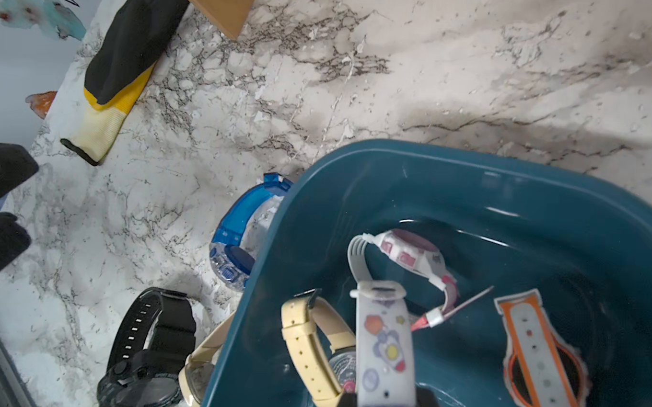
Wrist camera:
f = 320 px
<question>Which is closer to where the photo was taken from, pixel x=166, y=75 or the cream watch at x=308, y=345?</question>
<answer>Pretty sure it's the cream watch at x=308, y=345.</answer>
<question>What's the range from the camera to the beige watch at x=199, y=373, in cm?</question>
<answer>Roughly 21.9cm from the viewpoint.</answer>
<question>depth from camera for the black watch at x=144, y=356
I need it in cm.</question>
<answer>22.2cm from the camera.</answer>
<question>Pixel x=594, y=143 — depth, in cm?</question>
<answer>Looks like 14.7cm.</answer>
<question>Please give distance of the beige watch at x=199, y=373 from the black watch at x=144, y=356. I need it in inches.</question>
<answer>My estimate is 1.4in.</answer>
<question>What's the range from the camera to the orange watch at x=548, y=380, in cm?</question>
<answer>That's 10.1cm.</answer>
